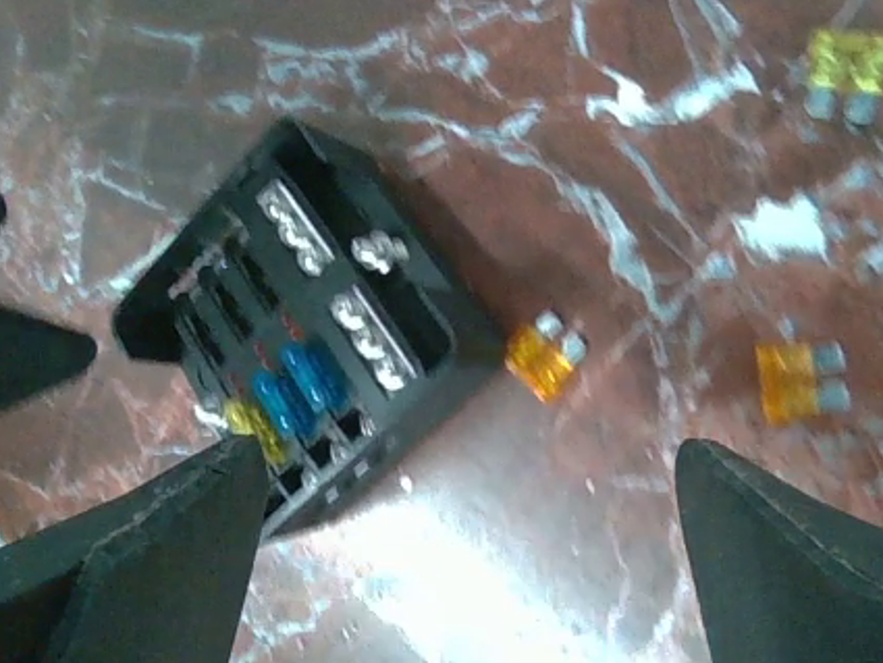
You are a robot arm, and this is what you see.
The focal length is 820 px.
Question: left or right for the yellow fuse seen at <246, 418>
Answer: left

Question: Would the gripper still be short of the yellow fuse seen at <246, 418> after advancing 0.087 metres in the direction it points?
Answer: No

